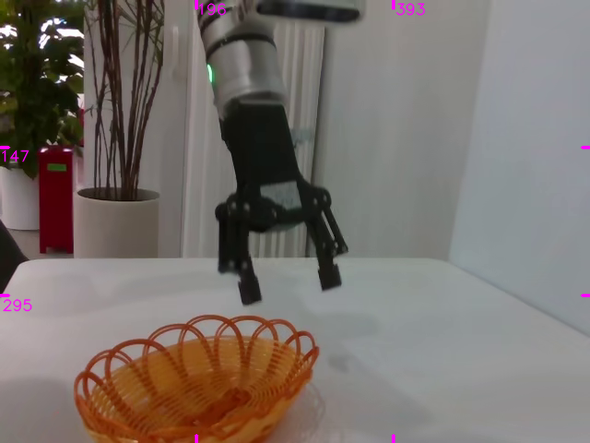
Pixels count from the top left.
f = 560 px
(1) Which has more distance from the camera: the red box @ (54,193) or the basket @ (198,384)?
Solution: the red box
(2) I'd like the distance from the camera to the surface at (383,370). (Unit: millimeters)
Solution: 475 mm
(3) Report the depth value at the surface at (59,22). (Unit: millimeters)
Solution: 3074 mm
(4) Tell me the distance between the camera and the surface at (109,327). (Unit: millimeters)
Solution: 516 mm
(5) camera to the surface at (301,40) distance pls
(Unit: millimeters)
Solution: 1865 mm
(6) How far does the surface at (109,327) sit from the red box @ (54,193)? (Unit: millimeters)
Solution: 2897 mm
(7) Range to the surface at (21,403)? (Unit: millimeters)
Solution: 383 mm
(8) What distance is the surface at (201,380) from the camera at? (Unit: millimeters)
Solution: 399 mm
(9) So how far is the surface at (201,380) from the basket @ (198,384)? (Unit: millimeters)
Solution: 4 mm
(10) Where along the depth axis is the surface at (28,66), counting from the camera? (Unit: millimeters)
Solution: 3055 mm
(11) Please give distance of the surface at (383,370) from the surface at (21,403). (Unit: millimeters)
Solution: 276 mm
